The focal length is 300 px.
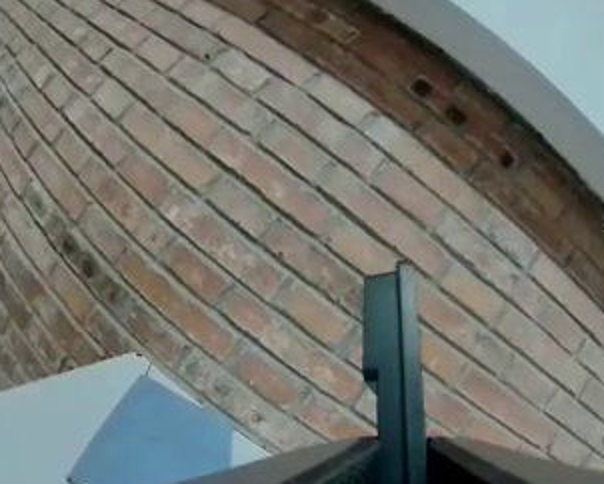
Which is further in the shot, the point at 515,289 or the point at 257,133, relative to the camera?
the point at 257,133

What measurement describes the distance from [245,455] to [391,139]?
0.53m

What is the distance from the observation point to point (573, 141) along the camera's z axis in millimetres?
343

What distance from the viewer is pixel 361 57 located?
503 millimetres

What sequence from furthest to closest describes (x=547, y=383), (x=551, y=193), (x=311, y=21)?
(x=311, y=21) > (x=551, y=193) > (x=547, y=383)

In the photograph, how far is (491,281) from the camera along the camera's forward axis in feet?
1.35

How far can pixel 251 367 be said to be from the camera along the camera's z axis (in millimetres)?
442

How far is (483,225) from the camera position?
1.402 feet

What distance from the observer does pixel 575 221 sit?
40.1 cm

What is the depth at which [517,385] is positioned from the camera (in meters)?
0.37

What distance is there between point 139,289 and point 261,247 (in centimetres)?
21.4

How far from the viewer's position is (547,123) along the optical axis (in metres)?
0.37

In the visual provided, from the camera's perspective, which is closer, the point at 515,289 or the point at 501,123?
the point at 515,289

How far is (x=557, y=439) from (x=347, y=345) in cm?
43.3

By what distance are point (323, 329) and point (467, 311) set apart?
0.23 metres

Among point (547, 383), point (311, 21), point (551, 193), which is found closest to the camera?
point (547, 383)

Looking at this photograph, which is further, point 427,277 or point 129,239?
point 129,239

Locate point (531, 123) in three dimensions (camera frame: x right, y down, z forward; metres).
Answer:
(0.364, -0.217, 0.396)

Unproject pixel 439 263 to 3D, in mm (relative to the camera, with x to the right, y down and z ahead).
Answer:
(208, 30, 428)

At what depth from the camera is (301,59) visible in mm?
517

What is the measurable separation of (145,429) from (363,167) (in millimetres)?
461

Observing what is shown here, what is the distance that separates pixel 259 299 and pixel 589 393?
617 mm

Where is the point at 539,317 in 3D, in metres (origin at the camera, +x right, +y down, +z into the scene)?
(0.388, 0.120, 0.386)
